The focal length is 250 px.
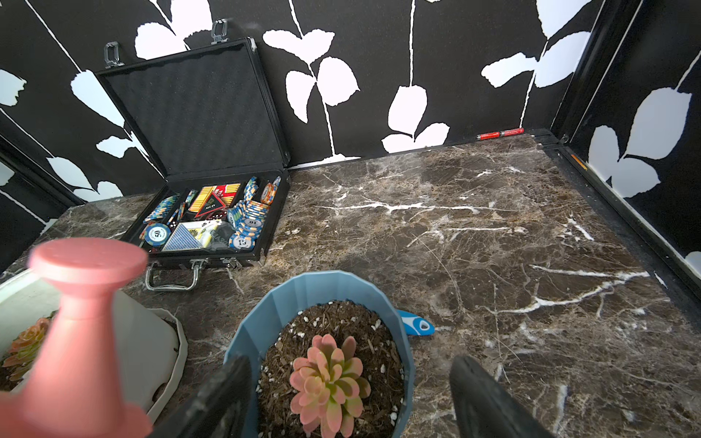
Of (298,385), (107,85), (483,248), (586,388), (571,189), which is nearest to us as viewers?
(298,385)

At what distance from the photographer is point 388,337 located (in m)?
0.203

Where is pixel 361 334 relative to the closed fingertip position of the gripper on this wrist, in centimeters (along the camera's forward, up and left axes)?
(11.2, -3.5, -1.2)

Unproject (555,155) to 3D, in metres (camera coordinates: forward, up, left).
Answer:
(0.443, 0.118, -0.378)

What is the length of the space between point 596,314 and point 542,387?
10.3cm

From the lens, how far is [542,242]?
32.8 centimetres

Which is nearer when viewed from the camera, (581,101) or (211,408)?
(211,408)

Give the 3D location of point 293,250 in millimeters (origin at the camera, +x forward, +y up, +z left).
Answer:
(399, -38, 86)

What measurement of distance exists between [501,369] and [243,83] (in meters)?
0.512

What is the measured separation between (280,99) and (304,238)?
0.835 ft

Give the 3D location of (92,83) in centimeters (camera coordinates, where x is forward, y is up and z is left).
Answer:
(45.0, 24.4, 46.6)

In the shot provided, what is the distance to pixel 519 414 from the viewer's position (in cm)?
6.3

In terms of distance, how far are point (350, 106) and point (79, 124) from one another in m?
0.564

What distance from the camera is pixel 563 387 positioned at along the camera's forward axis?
234mm

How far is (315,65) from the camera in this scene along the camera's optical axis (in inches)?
16.61

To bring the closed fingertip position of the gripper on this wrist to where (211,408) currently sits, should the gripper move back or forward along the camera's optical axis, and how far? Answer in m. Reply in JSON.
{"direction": "back", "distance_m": 0.026}

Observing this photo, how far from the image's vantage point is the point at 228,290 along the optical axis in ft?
1.225

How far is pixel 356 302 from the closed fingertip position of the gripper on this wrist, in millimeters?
134

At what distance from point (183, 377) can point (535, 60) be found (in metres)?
0.690

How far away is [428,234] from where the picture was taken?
1.214 feet

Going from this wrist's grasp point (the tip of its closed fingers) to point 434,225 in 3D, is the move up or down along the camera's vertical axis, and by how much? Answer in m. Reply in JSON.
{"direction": "up", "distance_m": 0.050}

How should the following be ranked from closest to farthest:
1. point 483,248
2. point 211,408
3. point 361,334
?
point 211,408, point 361,334, point 483,248

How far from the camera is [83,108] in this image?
0.485m

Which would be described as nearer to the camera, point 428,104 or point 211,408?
point 211,408

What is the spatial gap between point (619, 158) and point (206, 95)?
2.268 ft

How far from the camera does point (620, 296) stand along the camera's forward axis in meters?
0.271

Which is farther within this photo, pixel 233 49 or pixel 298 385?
pixel 233 49
